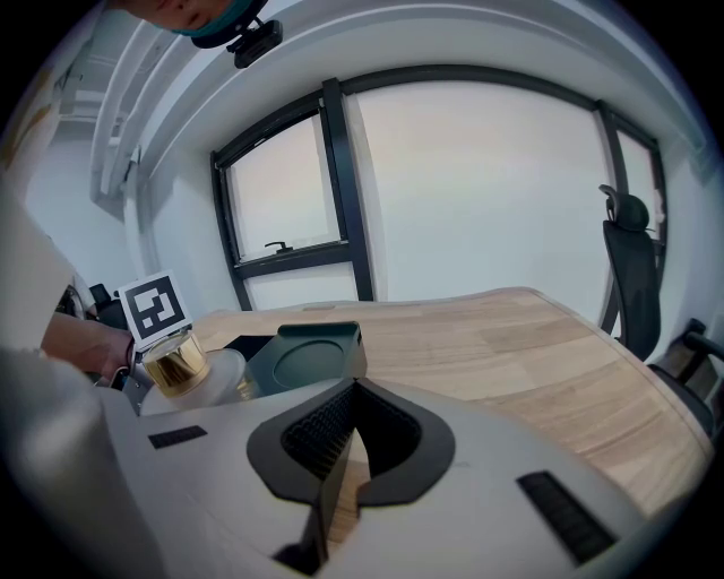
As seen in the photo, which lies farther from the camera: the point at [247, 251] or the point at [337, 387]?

the point at [247, 251]

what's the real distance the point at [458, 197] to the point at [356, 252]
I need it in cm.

51.1 cm

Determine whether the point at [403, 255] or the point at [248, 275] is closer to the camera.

the point at [403, 255]

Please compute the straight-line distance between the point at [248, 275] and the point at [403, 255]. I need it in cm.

91.6 cm

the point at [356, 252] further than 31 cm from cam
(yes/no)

yes

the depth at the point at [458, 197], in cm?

62.3 cm

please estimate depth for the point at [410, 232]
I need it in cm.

72.7 cm

